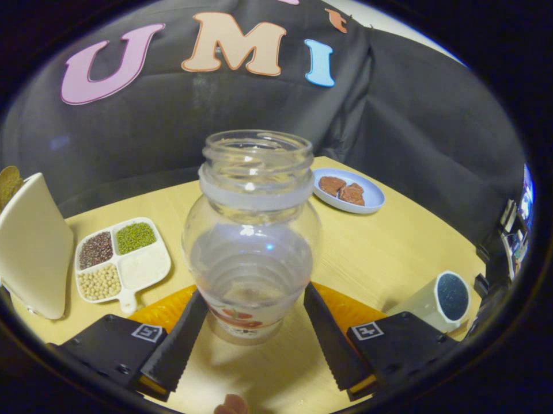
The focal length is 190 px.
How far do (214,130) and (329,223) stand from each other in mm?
408

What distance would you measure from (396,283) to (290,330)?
0.615 ft

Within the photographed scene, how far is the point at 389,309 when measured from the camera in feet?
0.617

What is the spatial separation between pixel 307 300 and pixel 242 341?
9.6 centimetres

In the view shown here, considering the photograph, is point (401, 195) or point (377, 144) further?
point (377, 144)

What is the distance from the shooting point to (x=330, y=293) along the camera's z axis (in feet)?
0.389

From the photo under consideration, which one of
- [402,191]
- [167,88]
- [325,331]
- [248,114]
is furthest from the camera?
[402,191]

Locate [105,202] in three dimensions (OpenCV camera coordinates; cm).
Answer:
(-45.3, -2.2, 34.7)

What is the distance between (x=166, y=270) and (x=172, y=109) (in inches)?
16.75

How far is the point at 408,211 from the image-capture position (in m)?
0.448

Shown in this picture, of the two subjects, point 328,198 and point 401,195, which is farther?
point 401,195

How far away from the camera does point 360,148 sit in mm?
906

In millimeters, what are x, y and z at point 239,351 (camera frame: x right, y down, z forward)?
(-33, 168, 133)

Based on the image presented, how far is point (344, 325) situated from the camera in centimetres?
7.7

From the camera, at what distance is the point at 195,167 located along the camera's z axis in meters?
0.493

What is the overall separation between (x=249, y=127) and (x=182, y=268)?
0.495 metres

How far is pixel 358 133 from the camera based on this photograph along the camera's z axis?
0.860m

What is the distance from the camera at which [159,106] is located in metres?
0.329

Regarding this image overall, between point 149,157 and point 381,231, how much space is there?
0.581m

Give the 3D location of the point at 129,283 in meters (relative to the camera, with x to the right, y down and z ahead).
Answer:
(-0.172, 0.103, 0.155)

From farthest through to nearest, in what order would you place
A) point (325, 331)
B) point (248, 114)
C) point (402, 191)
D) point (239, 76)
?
1. point (402, 191)
2. point (248, 114)
3. point (239, 76)
4. point (325, 331)

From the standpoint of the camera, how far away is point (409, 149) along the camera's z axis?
0.728m

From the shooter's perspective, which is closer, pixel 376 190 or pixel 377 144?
pixel 376 190
